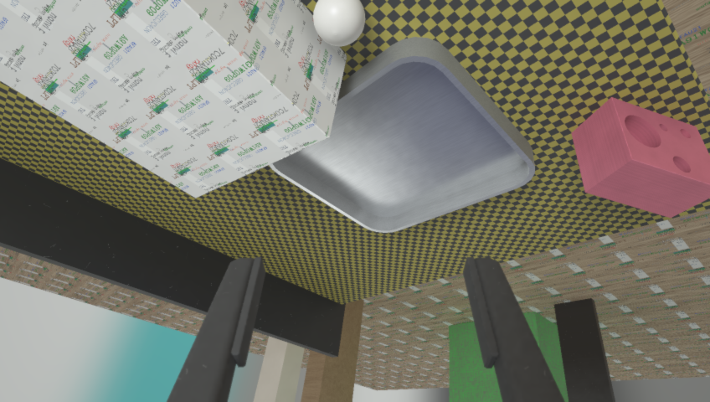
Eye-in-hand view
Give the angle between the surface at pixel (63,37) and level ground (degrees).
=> About 0°.
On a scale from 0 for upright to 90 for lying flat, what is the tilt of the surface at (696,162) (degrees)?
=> About 0°.
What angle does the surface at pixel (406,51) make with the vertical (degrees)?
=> About 0°.
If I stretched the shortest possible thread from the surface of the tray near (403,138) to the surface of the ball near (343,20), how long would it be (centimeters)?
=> About 3.6 cm.
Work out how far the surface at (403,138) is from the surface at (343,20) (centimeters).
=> About 18.1 cm.
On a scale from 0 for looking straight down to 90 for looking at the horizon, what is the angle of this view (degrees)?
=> About 57°.
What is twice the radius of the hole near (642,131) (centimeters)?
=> About 3.8 cm.
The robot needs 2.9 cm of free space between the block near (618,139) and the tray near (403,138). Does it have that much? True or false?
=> True.
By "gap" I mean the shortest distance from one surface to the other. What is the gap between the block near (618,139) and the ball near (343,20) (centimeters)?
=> About 24.9 cm.
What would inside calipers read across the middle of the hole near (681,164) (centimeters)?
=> About 1.8 cm.
